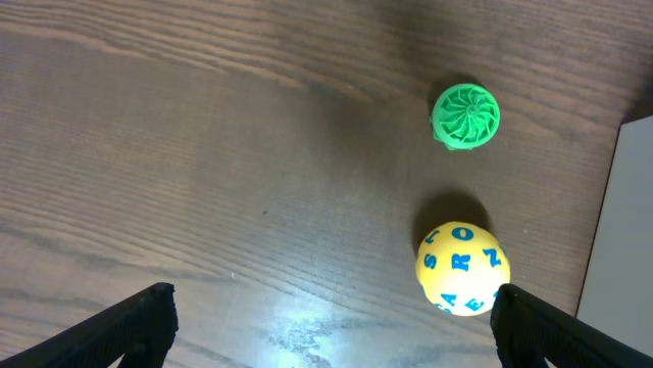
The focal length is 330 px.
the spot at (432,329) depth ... 277 mm
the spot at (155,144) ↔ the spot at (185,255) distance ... 106 mm
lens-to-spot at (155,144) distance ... 307 mm
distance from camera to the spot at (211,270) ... 295 mm
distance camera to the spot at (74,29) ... 321 mm
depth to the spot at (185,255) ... 298 mm
